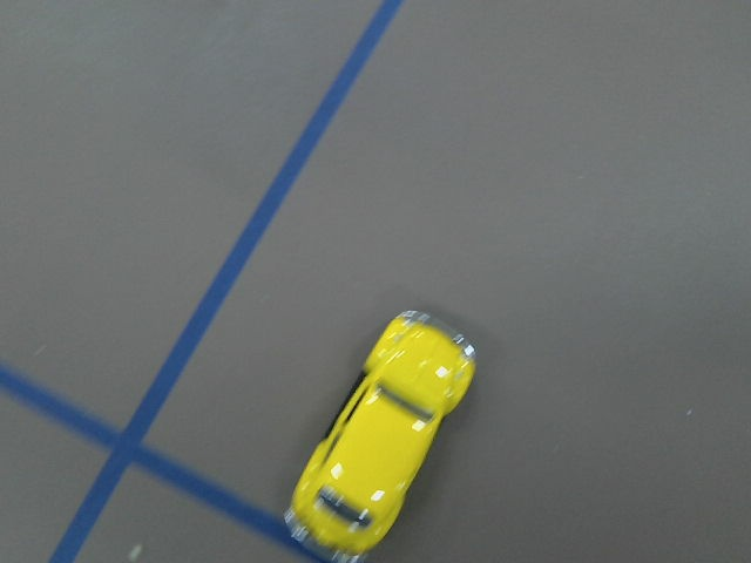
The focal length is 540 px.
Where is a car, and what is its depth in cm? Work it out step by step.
Pixel: (418, 370)
Opposite edges: (336, 415), (423, 462)
Size in the image = sqrt((423 - 336)**2 + (462 - 415)**2) = 99 px
Real size ~ 4.5 cm
Distance = focal length * real size / size in the image = 540 * 4.5 / 99 = 24.5 cm
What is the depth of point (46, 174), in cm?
28.0
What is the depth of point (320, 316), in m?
0.28
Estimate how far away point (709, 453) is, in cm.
27.3
